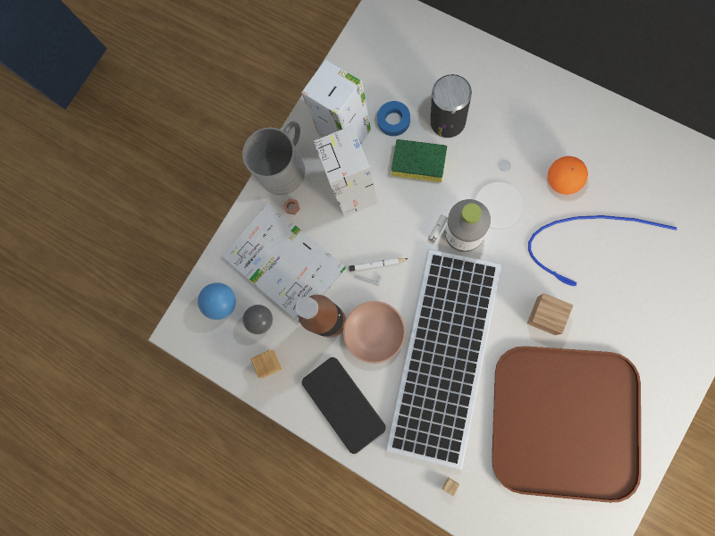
Tell me whether point (323, 416) is closer to the camera than point (81, 412).
Answer: yes
Tell me whether point (384, 54) is closer to the camera than the block at (550, 314).
Answer: no
depth from camera for point (310, 453)
Give it in centimetres. Roughly is fine. Spell it out.
Answer: one hundred sixty-one centimetres
